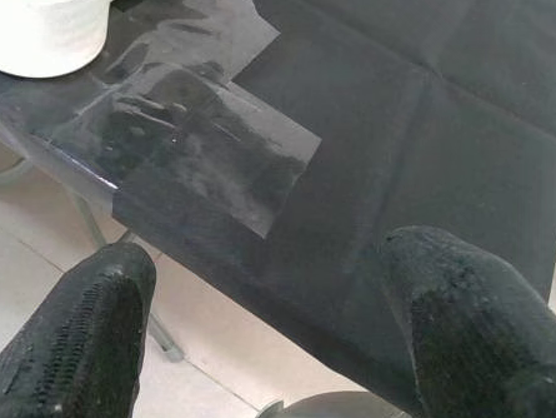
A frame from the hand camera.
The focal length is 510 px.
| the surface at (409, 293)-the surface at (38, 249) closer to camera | surface at (409, 293) |
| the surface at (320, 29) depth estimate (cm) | 30.3 |
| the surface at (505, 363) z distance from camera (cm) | 6.7 |
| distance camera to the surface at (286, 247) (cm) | 21.9 |
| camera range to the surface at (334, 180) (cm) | 24.7 |
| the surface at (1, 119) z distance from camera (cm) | 21.6 |
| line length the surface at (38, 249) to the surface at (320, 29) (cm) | 74.2 |
